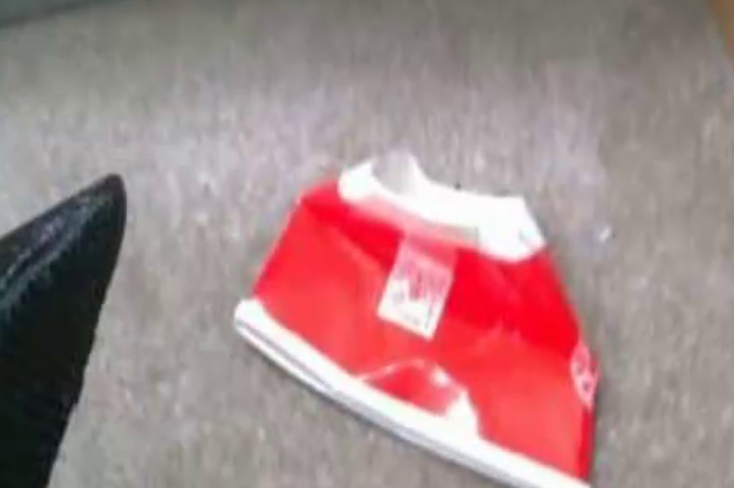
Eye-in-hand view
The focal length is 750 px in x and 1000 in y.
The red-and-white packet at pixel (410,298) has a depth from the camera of 34.4 centimeters.
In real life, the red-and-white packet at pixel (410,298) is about 15.2 centimeters long.
